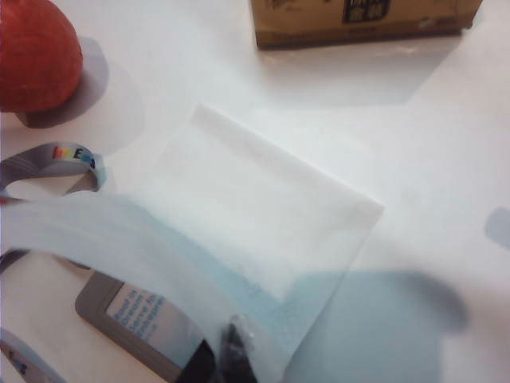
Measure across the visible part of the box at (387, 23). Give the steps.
True size ≈ 13.3 cm
Edge pixels: (254, 23), (471, 23)
Size in pixels = 471 - 254 = 217 px
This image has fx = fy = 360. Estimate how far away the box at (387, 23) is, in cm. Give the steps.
Distance = focal length · true size / size in pixels = 360 · 13.3 / 217 = 22.1 cm
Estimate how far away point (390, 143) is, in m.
0.216
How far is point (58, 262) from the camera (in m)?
0.221
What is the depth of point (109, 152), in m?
0.239
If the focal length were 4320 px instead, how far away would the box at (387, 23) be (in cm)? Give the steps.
Distance = focal length · true size / size in pixels = 4320 · 13.3 / 217 = 264.8 cm
